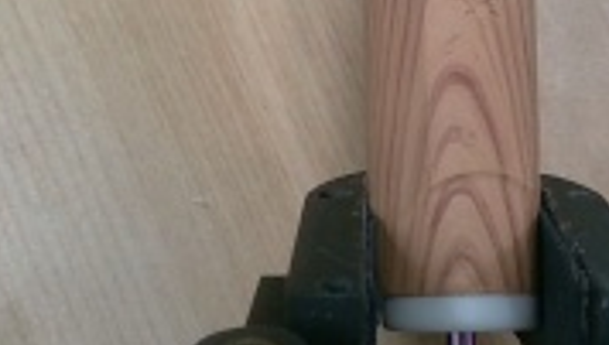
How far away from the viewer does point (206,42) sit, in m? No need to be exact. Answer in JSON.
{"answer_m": 0.13}
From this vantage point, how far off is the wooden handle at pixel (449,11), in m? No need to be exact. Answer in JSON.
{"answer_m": 0.09}
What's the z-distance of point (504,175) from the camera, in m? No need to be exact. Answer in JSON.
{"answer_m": 0.09}
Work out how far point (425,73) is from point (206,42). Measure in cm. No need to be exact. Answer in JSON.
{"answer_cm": 5}
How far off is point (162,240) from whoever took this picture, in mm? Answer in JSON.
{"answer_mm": 125}
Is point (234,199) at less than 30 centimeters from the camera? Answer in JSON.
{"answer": true}
